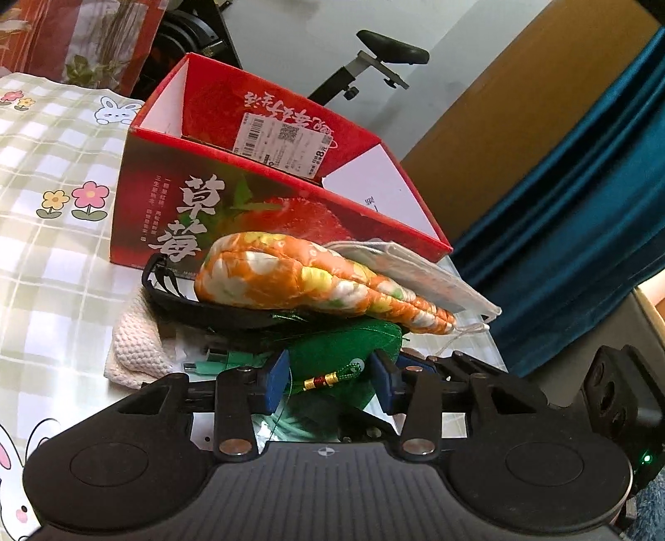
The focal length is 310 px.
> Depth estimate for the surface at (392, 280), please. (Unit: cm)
18 centimetres
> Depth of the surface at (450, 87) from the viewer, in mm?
810 millimetres
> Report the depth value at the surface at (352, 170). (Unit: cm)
44 centimetres
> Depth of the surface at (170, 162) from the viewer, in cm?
16 centimetres
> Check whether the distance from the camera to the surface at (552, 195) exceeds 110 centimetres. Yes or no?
No
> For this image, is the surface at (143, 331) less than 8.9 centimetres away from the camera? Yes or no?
No
